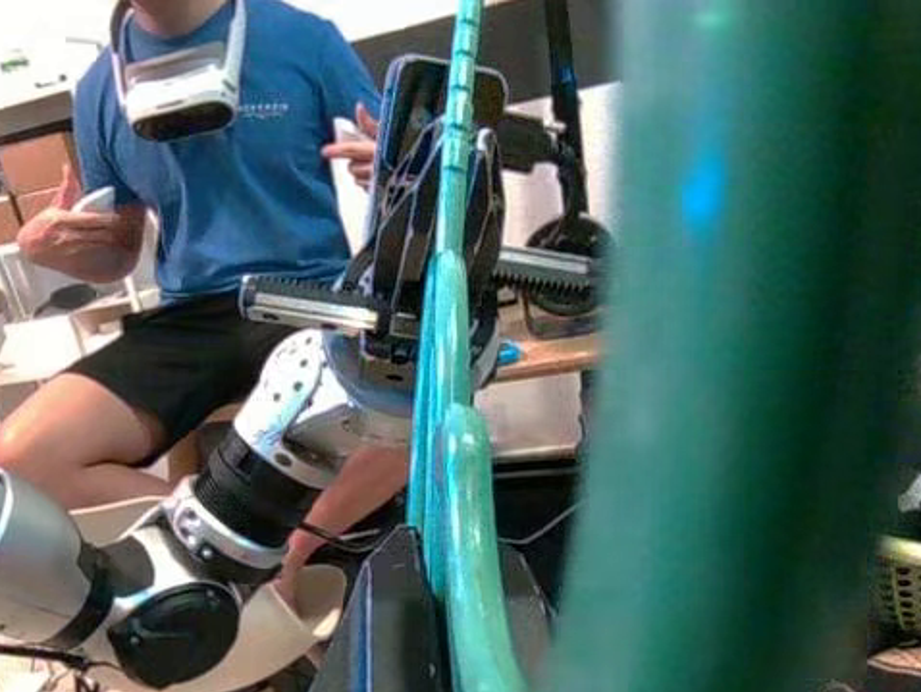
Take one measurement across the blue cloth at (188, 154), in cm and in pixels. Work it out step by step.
Physical span ≈ 36.6 cm
Edges: (82, 171), (332, 132)
Span in pixels = √((332 - 82)² + (171 - 132)²) = 253 px
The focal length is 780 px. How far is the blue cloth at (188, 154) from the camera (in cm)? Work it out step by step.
Distance = focal length · physical span / span in pixels = 780 · 36.6 / 253 = 112.8 cm
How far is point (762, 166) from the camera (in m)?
0.063
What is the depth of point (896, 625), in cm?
47.1
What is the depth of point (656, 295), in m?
0.066
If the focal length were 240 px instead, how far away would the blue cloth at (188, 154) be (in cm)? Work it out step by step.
Distance = focal length · physical span / span in pixels = 240 · 36.6 / 253 = 34.7 cm
